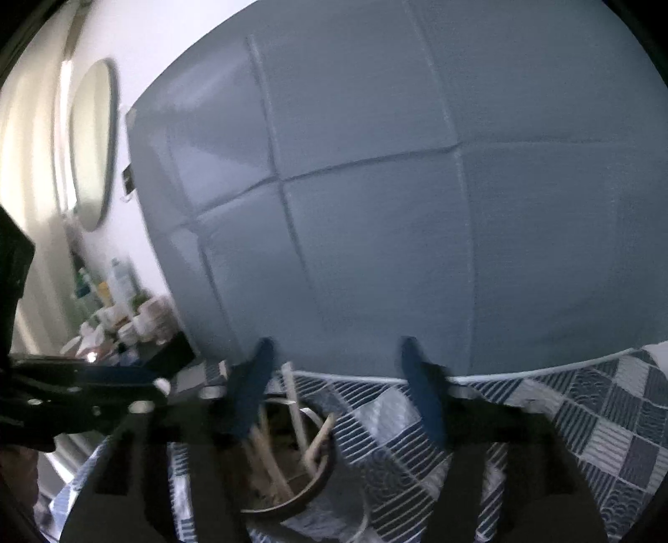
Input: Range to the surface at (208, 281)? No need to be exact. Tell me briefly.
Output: Maybe 431 mm.
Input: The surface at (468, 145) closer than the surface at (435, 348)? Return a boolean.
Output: True
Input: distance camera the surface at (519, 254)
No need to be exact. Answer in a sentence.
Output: The camera is 233 mm from the surface at (519, 254).
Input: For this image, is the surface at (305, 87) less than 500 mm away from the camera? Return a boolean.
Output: True
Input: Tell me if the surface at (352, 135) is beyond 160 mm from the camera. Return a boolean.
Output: True
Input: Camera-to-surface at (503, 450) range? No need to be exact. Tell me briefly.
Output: About 201 mm.
